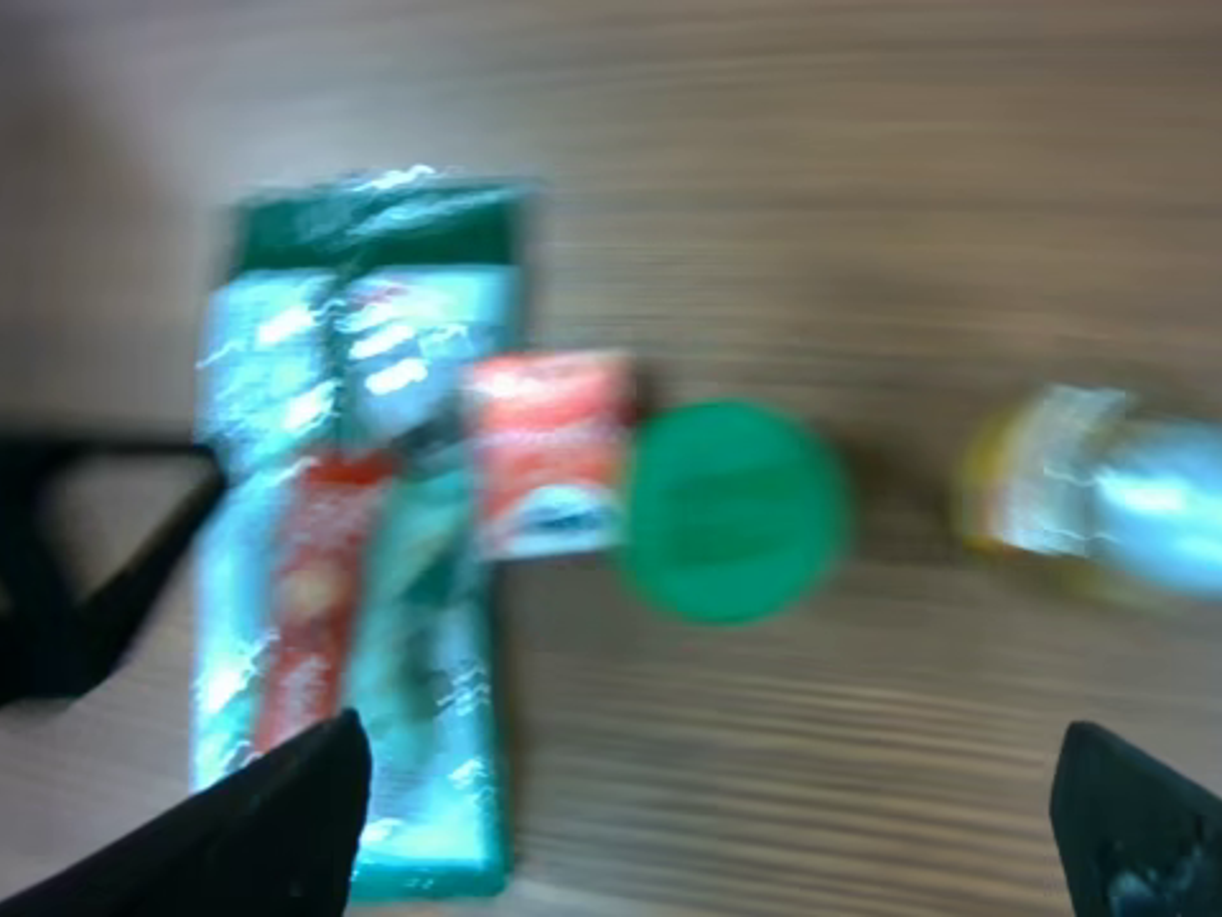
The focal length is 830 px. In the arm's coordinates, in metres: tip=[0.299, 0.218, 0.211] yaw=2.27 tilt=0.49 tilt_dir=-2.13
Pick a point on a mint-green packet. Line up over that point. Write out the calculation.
Mint-green packet: at (370, 296)
Where the gripper would land: (793, 596)
Gap right in the picture ≈ -0.176 m
Gap up in the picture ≈ 0.106 m
Picture right, in the arm's axes = (cos(yaw), sin(yaw)) = (cos(2.27), sin(2.27)) = (-0.644, 0.765)
Picture up, in the arm's axes = (-sin(yaw), cos(yaw)) = (-0.765, -0.644)
Move = gap right · picture right + gap up · picture up = -0.176 · (-0.644, 0.765) + 0.106 · (-0.765, -0.644) = (0.032, -0.203) m
Goal = tip + move = (0.299, 0.218) + (0.032, -0.203) = (0.331, 0.015) m
Distance to move = √(0.032² + (-0.203)²) = 0.206 m
Lined up already (within 0.02 m)? 0.206 ≥ 0.02, so no
